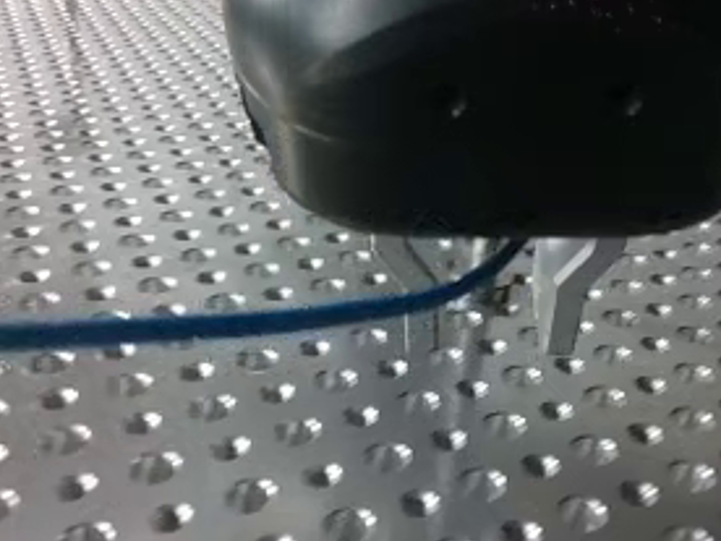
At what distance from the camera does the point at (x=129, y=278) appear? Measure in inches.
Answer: 8.7 in
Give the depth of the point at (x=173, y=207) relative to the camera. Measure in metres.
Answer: 0.262 m
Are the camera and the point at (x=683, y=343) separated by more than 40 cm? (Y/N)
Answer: N
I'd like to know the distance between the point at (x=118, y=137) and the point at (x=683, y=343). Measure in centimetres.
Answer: 22.2 cm
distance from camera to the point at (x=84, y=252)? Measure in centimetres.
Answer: 23.6 cm
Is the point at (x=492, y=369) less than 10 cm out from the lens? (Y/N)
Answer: N
